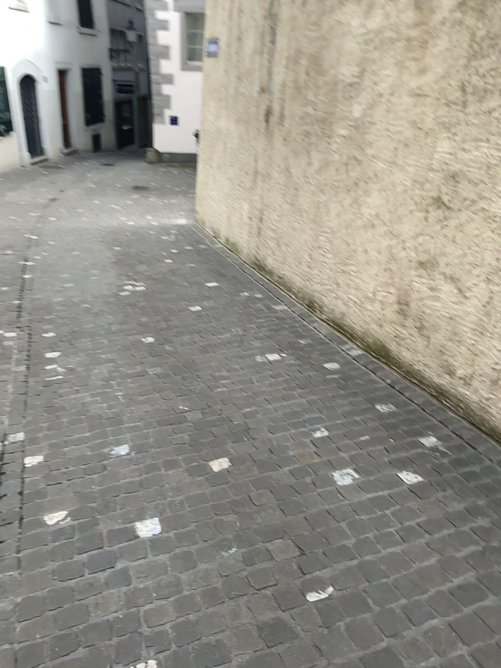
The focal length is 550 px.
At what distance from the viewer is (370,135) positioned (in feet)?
11.5

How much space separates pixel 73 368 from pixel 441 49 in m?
2.89

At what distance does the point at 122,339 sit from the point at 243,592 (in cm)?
268

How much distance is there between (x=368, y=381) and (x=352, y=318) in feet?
2.13

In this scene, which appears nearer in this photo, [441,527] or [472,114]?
[441,527]

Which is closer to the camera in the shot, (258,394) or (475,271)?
(475,271)

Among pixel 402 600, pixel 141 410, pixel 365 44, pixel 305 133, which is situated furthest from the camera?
pixel 305 133

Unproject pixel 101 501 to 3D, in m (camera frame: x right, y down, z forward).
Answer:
(-0.63, 0.74, 2.35)

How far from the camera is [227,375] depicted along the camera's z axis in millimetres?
3555

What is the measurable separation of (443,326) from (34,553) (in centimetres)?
217

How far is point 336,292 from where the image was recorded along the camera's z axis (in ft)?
13.5

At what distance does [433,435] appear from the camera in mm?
2740

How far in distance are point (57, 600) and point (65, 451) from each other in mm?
979

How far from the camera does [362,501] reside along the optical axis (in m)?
2.28

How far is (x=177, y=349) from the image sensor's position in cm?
400

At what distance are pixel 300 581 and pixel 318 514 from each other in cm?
37

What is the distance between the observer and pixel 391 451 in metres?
2.63

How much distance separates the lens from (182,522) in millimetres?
2201

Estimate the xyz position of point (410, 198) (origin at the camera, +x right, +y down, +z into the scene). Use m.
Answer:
(0.91, -0.73, 3.13)

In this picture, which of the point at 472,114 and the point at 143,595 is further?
the point at 472,114

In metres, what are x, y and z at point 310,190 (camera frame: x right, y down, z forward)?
(0.49, -1.09, 4.44)

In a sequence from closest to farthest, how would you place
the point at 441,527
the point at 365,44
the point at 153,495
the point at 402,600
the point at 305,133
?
the point at 402,600, the point at 441,527, the point at 153,495, the point at 365,44, the point at 305,133

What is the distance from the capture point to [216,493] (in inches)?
93.6
